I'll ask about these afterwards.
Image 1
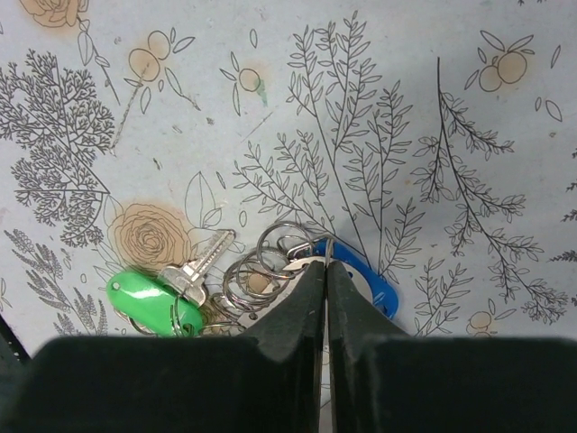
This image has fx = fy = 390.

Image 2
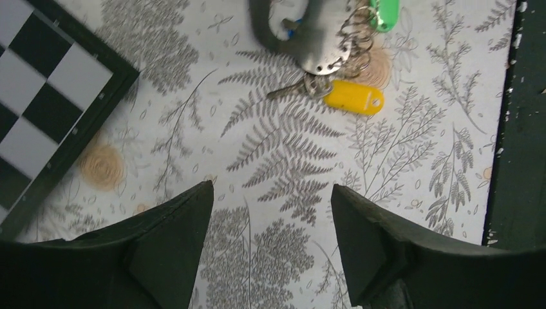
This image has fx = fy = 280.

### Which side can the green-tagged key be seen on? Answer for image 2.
Right

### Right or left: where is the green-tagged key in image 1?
Left

